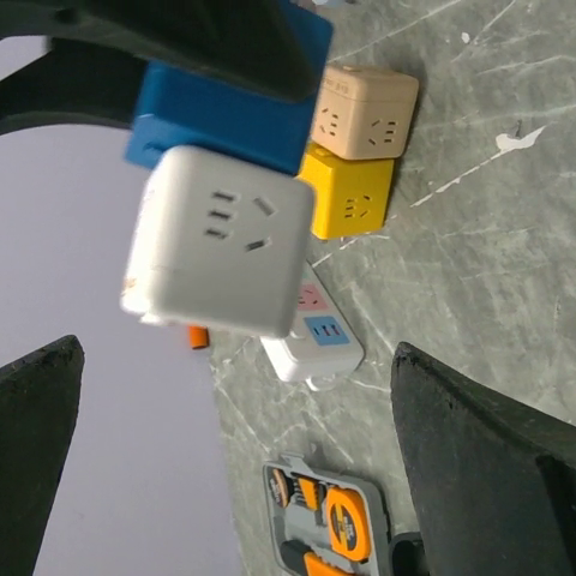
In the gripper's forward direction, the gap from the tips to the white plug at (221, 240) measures 0.041m.
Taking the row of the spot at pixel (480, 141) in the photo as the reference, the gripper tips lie below it.
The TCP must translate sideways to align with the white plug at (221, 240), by 0.006m left.
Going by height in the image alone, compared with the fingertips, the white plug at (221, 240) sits higher.
